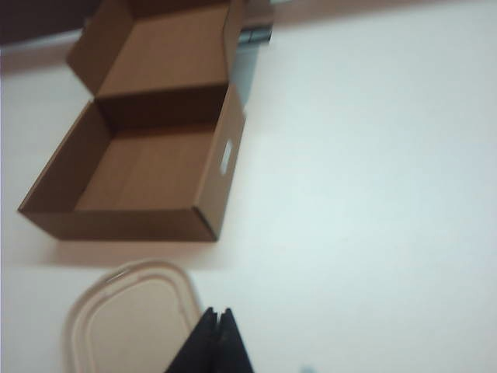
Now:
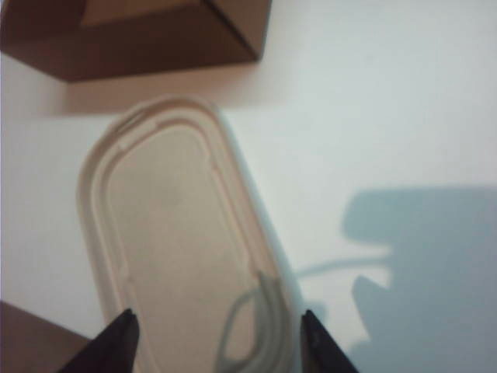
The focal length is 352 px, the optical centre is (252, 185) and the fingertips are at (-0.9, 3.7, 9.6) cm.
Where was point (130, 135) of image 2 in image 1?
[115, 284]
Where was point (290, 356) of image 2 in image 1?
out of view
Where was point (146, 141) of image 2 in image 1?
[128, 289]
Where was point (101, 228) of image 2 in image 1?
[78, 359]
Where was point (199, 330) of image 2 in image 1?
out of view
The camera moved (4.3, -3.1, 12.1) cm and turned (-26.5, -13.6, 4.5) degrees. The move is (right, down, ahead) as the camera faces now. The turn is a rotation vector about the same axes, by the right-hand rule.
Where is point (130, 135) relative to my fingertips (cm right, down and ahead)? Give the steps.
In image 1: (115, 284)
Lens distortion: small
Corrected for the turn = (115, 284) rotated by (26.5, 13.6, -4.5) degrees = (209, 123)
Shift in x = 209 − 130 = 79 px
Pixels from centre = 209 − 252 = -43 px
Depth = (focal length × move right − pixels from centre × move ahead) ÷ shift = (352 × 4.3 − (-43) × 12.1) ÷ 79 = (1513.6 − (-520.3)) ÷ 79 = 2033.9 ÷ 79 = 25.7 cm
Right of the camera = (x − centre x) × depth ÷ focal length = (130 − 252) × 25.7 ÷ 352 = -8.9 cm
Down from the camera = (y − centre y) × depth ÷ focal length = (135 − 185) × 25.7 ÷ 352 = -3.7 cm
From the fingertips = (right, down, depth) − fingertips = (-8.9, -3.7, 25.7) − (-0.9, 3.7, 9.6) = (-8.0, -7.4, 16.1) cm
Between the fingers? no
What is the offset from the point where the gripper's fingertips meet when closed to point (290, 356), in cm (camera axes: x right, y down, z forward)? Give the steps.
In image 1: out of view, so can't triangulate
Depth by eye ≈ 16.9 cm
Right of the camera = (x − centre x) × depth ÷ focal length = (290 − 252) × 16.9 ÷ 352 = 1.8 cm
Down from the camera = (y − centre y) × depth ÷ focal length = (356 − 185) × 16.9 ÷ 352 = 8.2 cm
From the fingertips = (right, down, depth) − fingertips = (1.8, 8.2, 16.9) − (-0.9, 3.7, 9.6) = (2.7, 4.5, 7.3) cm
Between the fingers? no
